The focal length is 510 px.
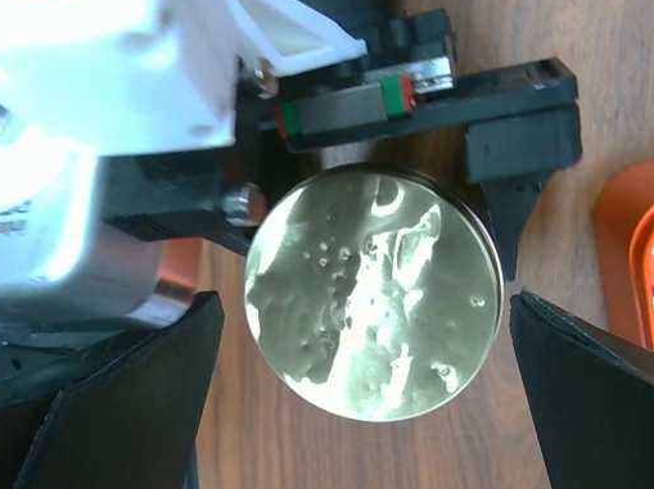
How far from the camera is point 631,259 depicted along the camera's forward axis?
15.1cm

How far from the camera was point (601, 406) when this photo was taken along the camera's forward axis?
0.294 ft

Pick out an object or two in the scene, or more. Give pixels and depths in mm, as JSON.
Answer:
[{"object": "lid", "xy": [377, 291], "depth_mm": 154}]

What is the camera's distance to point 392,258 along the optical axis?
151 millimetres

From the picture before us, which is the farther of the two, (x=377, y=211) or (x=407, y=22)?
(x=377, y=211)

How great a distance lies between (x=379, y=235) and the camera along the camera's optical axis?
0.494 ft

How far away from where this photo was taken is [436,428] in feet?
0.81

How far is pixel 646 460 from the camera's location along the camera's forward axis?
76 millimetres

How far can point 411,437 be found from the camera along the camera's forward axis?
0.828 feet

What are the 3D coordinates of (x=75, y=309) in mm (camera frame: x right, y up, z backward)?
(-33, -9, -70)

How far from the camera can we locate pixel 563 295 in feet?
0.69

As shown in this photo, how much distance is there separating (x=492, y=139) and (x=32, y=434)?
88 millimetres

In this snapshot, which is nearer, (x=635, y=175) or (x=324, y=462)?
(x=635, y=175)

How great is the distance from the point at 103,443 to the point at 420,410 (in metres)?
0.10

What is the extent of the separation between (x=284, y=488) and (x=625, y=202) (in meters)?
0.23

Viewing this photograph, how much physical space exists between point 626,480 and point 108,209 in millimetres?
92

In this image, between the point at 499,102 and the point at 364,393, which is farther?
the point at 364,393

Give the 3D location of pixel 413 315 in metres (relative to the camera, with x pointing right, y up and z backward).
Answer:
(0.026, -0.021, -0.152)
